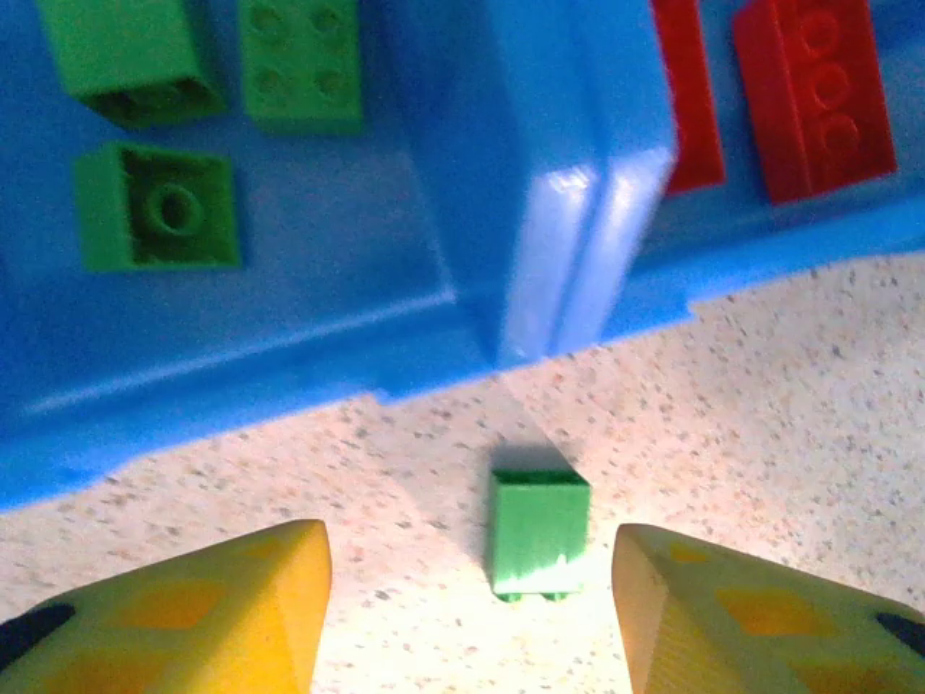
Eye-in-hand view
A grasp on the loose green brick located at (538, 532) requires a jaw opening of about 33 millimeters.
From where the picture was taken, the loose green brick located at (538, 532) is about 184 millimeters away.
